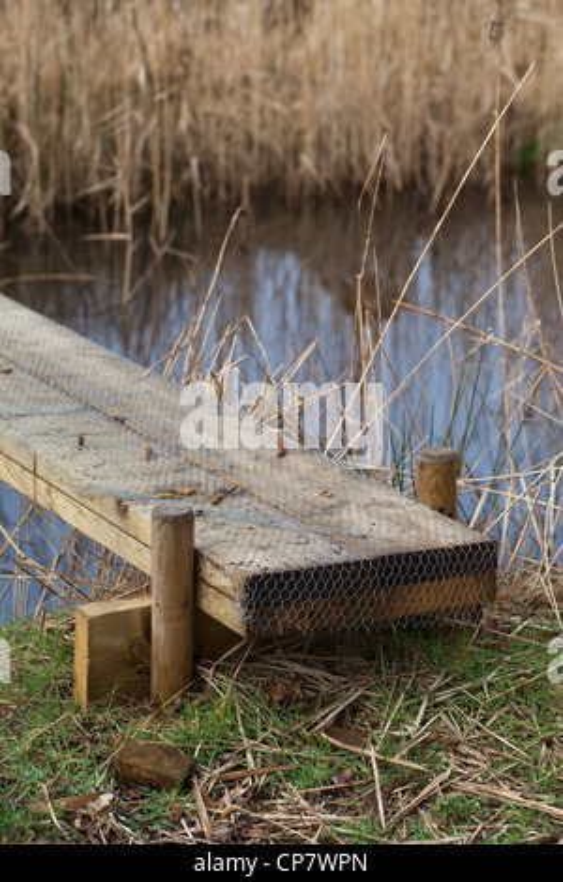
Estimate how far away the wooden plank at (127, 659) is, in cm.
460.2
